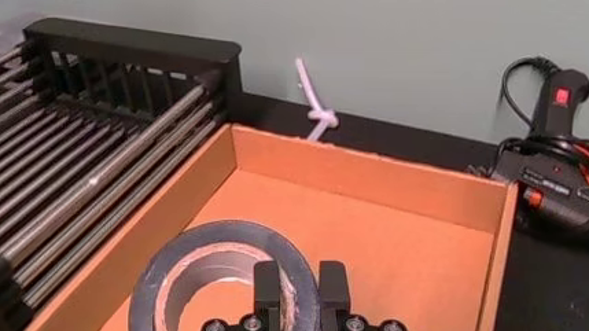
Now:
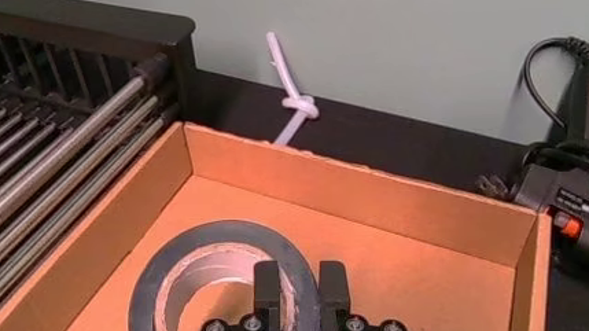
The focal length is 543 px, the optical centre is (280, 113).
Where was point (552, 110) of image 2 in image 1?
[527, 117]
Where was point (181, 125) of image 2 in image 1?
[230, 126]
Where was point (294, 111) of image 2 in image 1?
[318, 121]
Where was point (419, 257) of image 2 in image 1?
[417, 227]
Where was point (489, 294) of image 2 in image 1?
[472, 252]
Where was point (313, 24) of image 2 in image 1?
[333, 50]
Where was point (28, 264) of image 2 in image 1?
[120, 218]
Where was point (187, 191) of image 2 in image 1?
[232, 181]
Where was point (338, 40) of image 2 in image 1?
[353, 63]
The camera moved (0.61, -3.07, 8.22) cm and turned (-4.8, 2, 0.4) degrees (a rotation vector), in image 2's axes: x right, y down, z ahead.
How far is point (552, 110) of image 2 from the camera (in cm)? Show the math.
In image 1: (527, 117)
Lens distortion: small
Corrected for the turn = (527, 117) rotated by (4.8, -2, -0.4) degrees = (505, 70)
Parallax in x = 505 - 552 = -47 px
Pixels from centre = 505 - 280 = 225 px
Depth = (focal length × move right - pixels from centre × move ahead) / parallax = (543 × 0.61 - 225 × 8.22) / (-47) = (331.23 - 1849.5) / (-47) = -1518.27 / (-47) = 32.3 cm
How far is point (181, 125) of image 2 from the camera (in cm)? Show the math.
In image 1: (230, 126)
Lens distortion: small
Corrected for the turn = (230, 126) rotated by (4.8, -2, -0.4) degrees = (211, 81)
Parallax in y = 81 - 125 = -44 px
Pixels from centre = 81 - 113 = -32 px
Depth = (focal length × move down - pixels from centre × move ahead) / parallax = (543 × (-3.07) - (-32) × 8.22) / (-44) = (-1667.01 - (-263.04)) / (-44) = -1403.97 / (-44) = 31.9 cm
